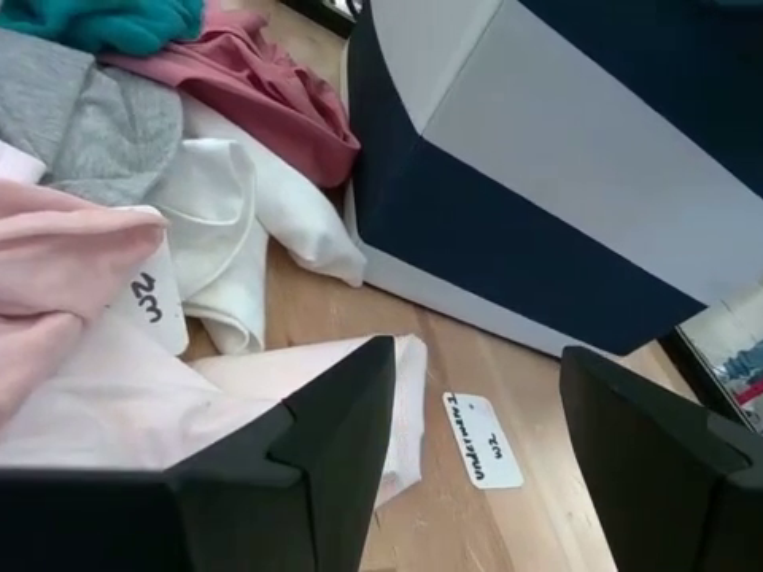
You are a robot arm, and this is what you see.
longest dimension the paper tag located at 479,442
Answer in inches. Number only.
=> 2.0
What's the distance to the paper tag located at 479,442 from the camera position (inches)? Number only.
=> 10.0
